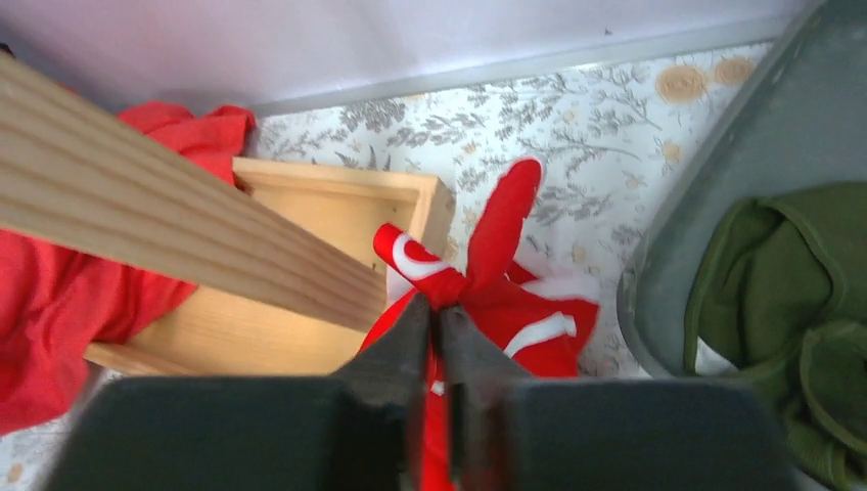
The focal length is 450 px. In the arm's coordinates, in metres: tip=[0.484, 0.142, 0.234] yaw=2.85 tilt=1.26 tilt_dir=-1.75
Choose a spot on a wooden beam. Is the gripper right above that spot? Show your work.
Wooden beam: at (103, 193)
Spot straight below the gripper: (434, 302)
Gap right in the image ≈ -0.105 m
Gap up in the image ≈ 0.035 m
Image right, in the arm's axes = (cos(yaw), sin(yaw)) = (cos(2.85), sin(2.85)) = (-0.958, 0.287)
Image up, in the arm's axes = (-sin(yaw), cos(yaw)) = (-0.287, -0.958)
Move = gap right × image right + gap up × image up = -0.105 × (-0.958, 0.287) + 0.035 × (-0.287, -0.958) = (0.091, -0.064) m
New position = tip + move = (0.484, 0.142) + (0.091, -0.064) = (0.575, 0.078) m
Distance to move = √(0.091² + (-0.064)²) = 0.111 m
Lined up (within 0.02 m)? 0.111 ≥ 0.02, so no
